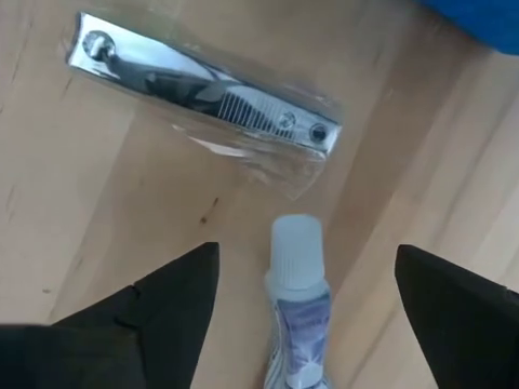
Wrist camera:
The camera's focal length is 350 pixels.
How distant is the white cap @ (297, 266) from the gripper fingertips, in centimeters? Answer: 0.7 cm.
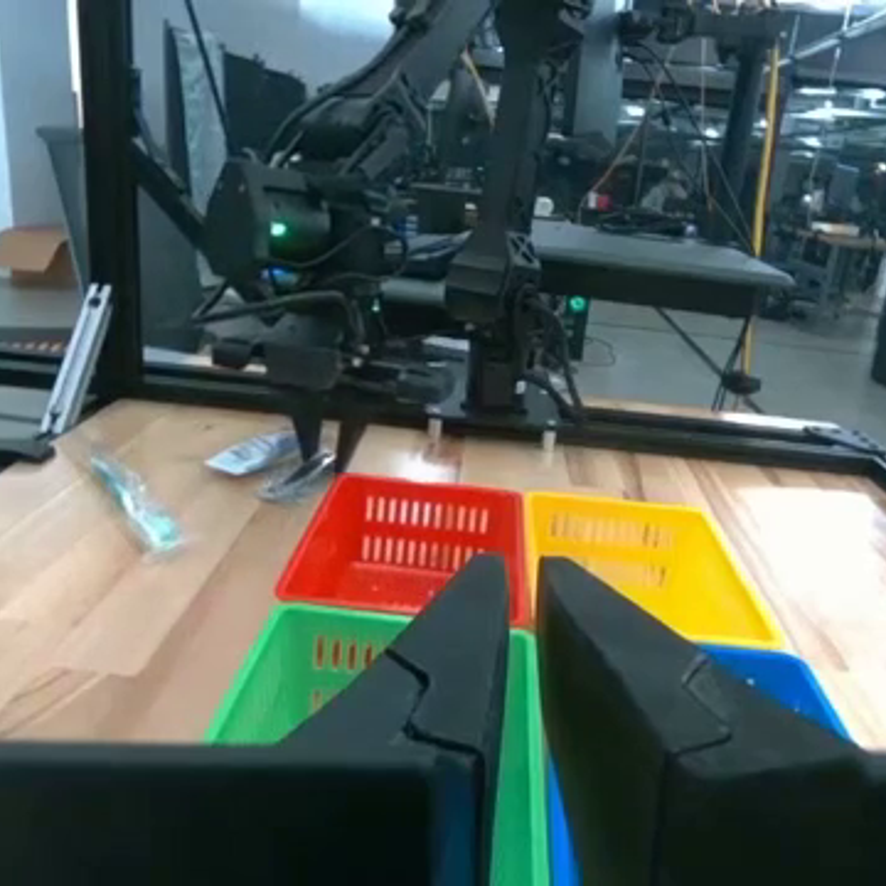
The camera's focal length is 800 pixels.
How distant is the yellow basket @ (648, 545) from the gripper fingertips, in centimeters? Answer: 39.7 cm.
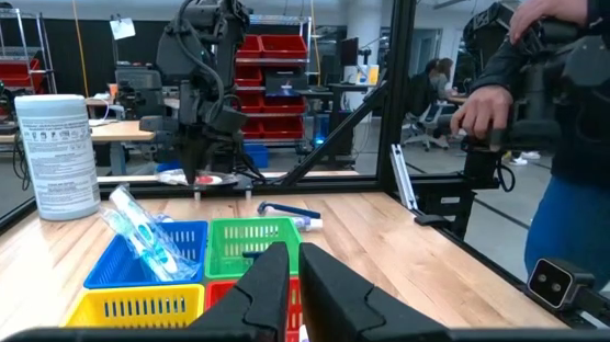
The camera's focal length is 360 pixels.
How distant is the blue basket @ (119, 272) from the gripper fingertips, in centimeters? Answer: 33.6 cm.
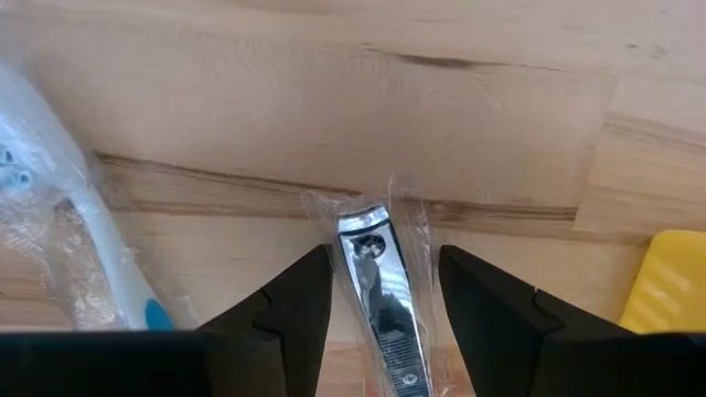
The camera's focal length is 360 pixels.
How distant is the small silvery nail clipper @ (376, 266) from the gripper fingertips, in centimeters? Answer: 0.5 cm.
